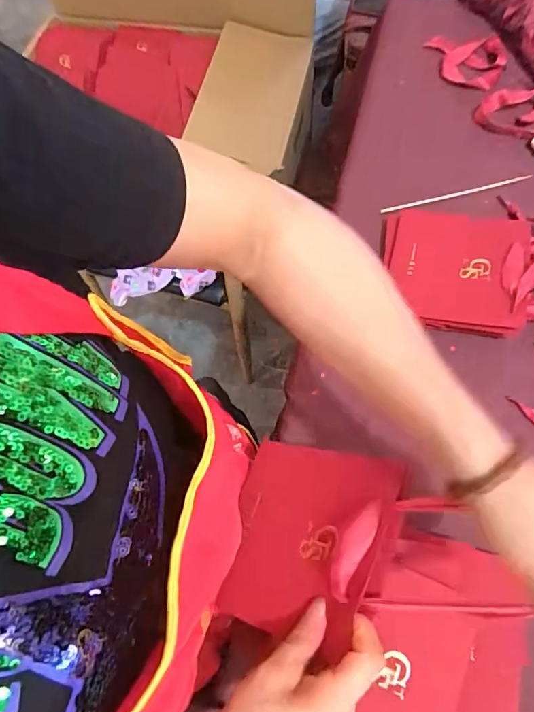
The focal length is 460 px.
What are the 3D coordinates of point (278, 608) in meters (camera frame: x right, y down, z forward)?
(0.008, 0.180, 0.309)

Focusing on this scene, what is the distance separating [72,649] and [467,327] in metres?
0.444

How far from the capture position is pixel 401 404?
10.21 inches

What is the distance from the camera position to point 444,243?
1.702 ft

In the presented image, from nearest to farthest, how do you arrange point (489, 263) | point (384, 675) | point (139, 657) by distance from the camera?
1. point (139, 657)
2. point (384, 675)
3. point (489, 263)

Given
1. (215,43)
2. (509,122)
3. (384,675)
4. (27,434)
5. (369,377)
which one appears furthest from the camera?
(215,43)

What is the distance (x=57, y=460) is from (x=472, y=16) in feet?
2.883

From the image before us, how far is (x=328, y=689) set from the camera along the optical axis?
9.50 inches

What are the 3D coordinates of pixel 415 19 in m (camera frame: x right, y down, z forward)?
(0.223, -0.499, 0.715)

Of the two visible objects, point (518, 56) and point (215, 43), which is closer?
point (518, 56)

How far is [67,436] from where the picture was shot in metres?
0.158

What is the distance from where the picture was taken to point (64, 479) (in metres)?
0.160

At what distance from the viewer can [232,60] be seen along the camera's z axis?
1.117 m

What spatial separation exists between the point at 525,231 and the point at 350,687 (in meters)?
0.472

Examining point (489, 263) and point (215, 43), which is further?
point (215, 43)

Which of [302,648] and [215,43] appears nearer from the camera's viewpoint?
[302,648]

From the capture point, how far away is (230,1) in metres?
1.142

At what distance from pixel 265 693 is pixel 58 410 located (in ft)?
0.680

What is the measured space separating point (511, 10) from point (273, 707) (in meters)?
0.881

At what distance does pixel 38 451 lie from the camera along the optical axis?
15.5 centimetres

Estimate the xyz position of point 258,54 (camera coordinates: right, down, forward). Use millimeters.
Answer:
(-17, -673, 1077)

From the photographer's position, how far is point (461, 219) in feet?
1.754

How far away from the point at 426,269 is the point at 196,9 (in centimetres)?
109.2
